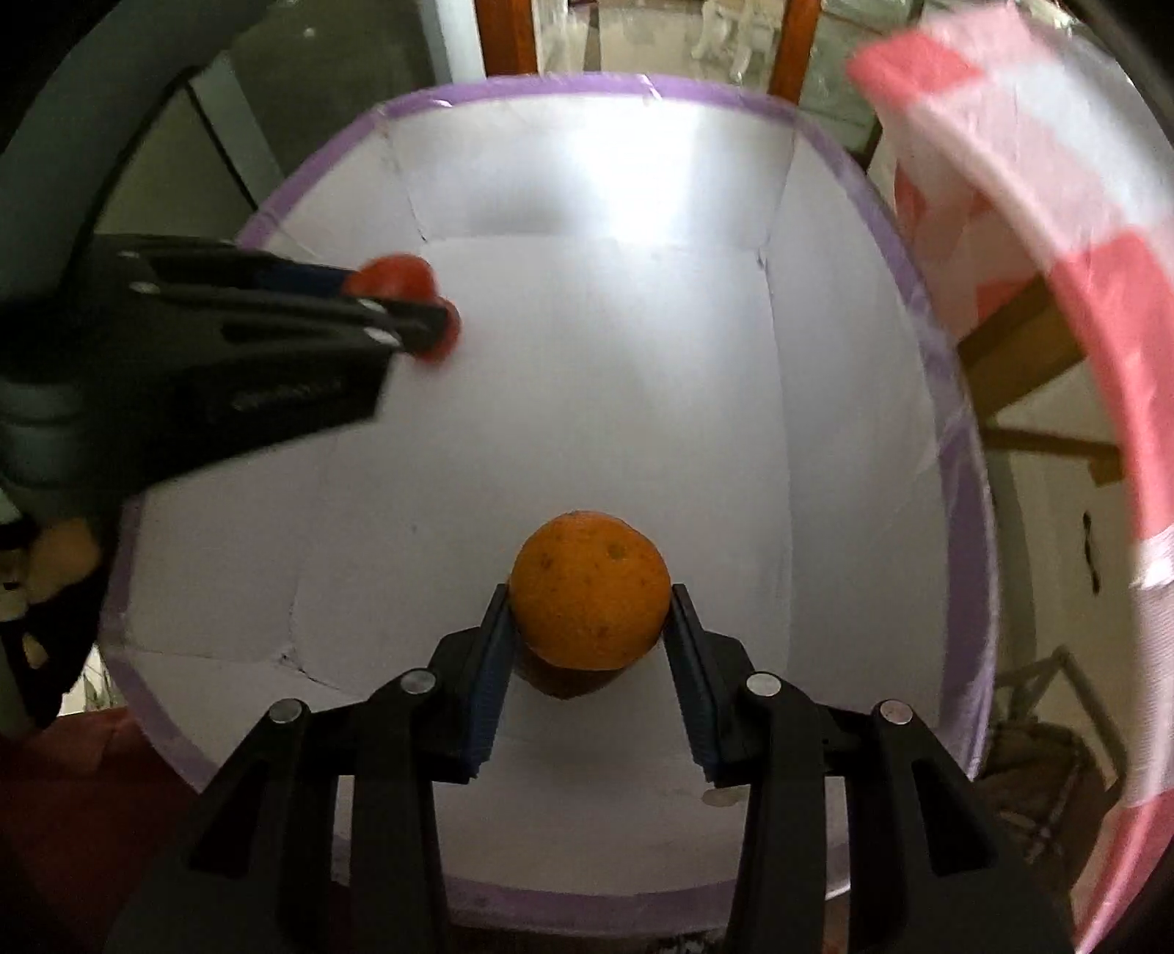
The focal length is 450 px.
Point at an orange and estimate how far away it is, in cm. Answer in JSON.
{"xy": [591, 573], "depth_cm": 10.5}
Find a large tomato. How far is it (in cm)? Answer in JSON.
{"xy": [392, 277], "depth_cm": 13.3}
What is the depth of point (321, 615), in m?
0.19
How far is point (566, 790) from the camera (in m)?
0.13
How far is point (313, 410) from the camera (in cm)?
6.8
